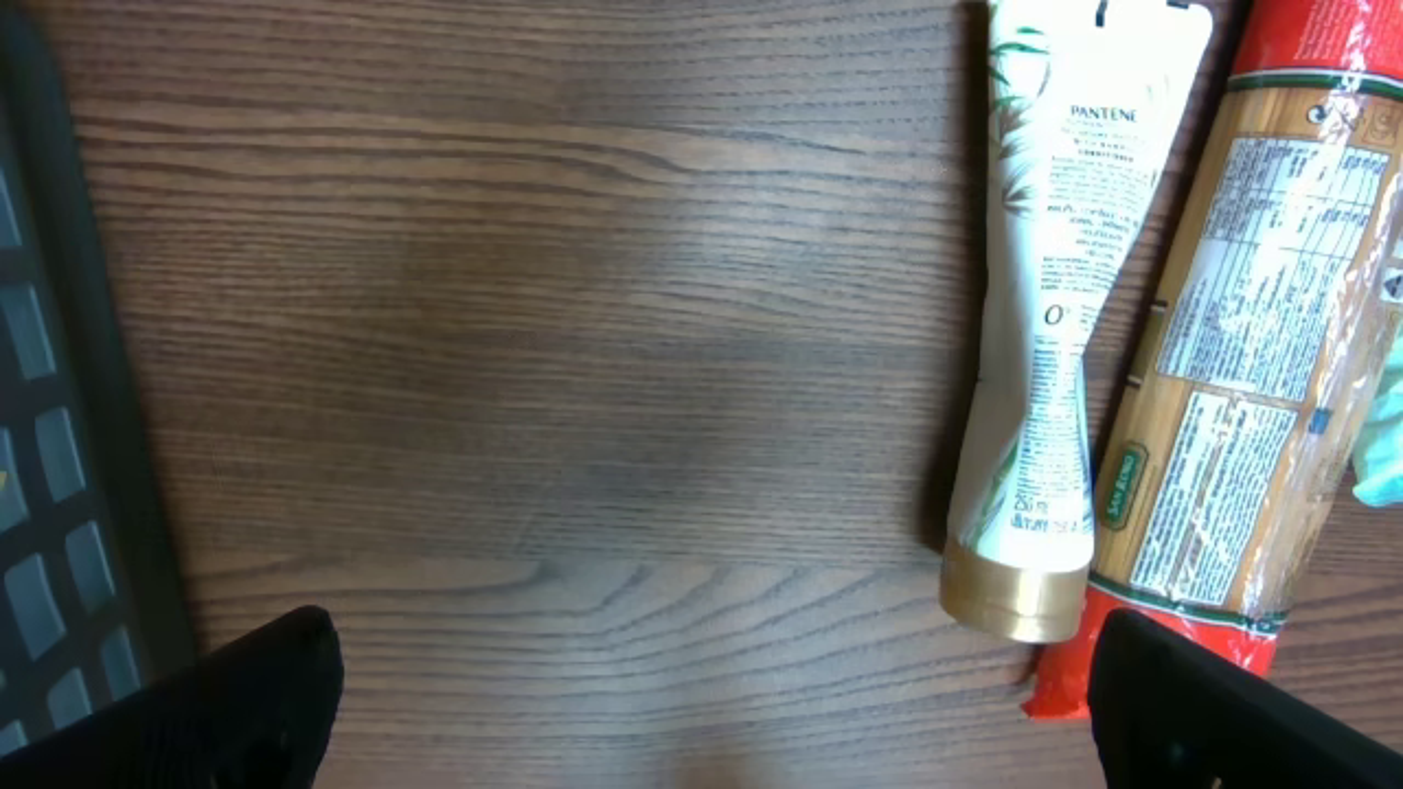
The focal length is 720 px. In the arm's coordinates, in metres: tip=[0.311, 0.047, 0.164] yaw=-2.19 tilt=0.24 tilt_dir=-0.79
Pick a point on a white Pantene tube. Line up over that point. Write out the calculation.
White Pantene tube: at (1092, 62)
Going straight down, the gripper lands at: (682, 386)
Gap right in the image ≈ 0.126 m
Gap up in the image ≈ 0.109 m
Image right, in the arm's axes = (cos(yaw), sin(yaw)) = (cos(-2.19), sin(-2.19)) = (-0.580, -0.814)
Image up, in the arm's axes = (-sin(yaw), cos(yaw)) = (0.814, -0.580)
Move = gap right × image right + gap up × image up = 0.126 × (-0.580, -0.814) + 0.109 × (0.814, -0.580) = (0.016, -0.166) m
Goal = tip + move = (0.311, 0.047) + (0.016, -0.166) = (0.327, -0.119) m
Length of the move = √(0.016² + (-0.166)²) = 0.167 m
Lined up before the move (within 0.02 m)? 0.167 ≥ 0.02, so no
